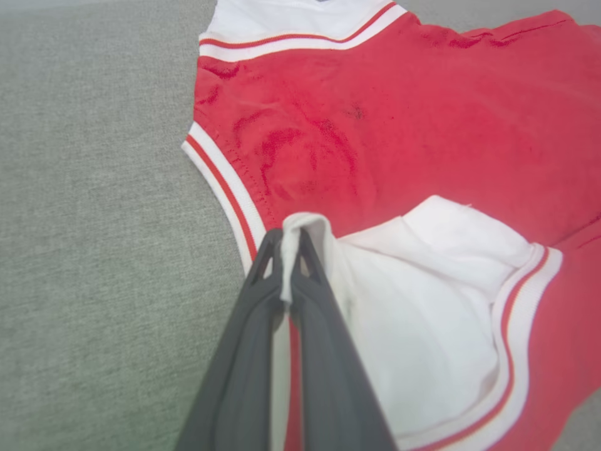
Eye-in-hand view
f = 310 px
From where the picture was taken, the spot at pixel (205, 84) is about 6.9 in away.
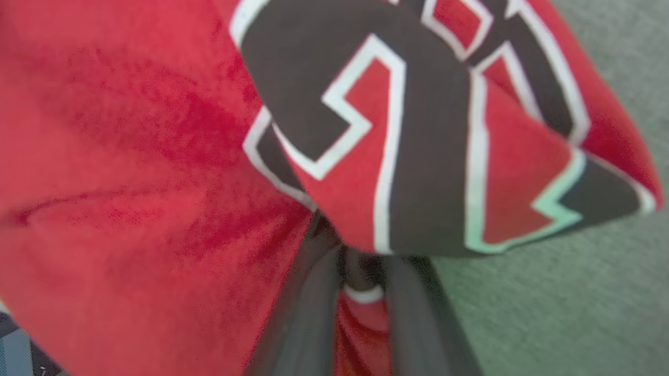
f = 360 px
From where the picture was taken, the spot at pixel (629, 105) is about 3.0 in away.
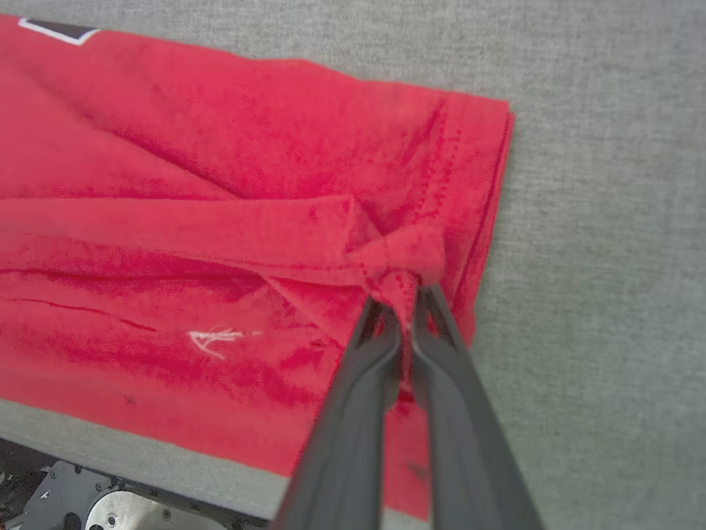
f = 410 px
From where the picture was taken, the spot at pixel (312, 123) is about 4.9 in away.
